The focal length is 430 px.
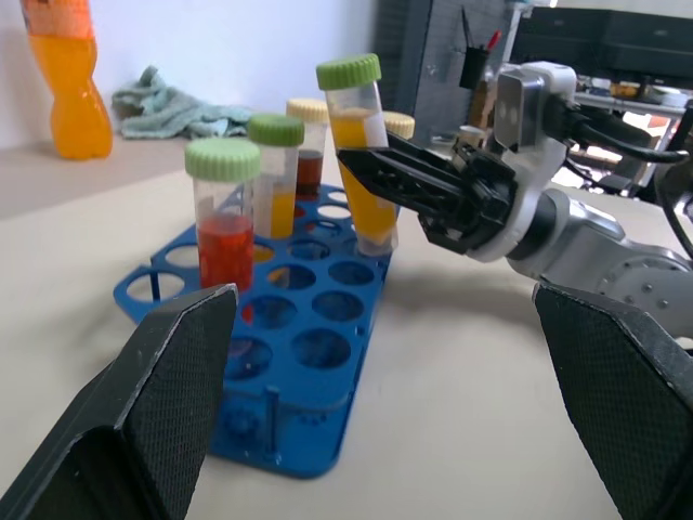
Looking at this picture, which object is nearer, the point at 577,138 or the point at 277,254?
the point at 577,138

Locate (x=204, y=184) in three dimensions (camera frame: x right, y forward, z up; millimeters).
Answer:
(-63, 188, 35)

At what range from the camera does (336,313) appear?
23.1 cm

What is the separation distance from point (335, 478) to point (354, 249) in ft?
0.462

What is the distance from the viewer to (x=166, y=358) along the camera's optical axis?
6.6cm

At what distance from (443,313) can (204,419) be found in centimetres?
24.4

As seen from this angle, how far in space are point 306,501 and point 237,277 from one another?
109 millimetres

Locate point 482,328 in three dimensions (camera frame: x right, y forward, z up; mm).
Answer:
(93, 293, -45)

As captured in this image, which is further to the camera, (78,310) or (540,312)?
(78,310)

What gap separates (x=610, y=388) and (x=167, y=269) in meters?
0.212

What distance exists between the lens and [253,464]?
0.598ft

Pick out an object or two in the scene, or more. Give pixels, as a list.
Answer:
- cream table [455, 433]

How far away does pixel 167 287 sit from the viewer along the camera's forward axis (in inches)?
10.16

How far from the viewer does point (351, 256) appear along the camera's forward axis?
27.1 centimetres

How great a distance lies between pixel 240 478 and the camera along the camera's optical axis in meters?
0.179

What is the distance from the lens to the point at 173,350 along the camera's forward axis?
69 millimetres

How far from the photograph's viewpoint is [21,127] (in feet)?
1.660

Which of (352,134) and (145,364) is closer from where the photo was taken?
(145,364)
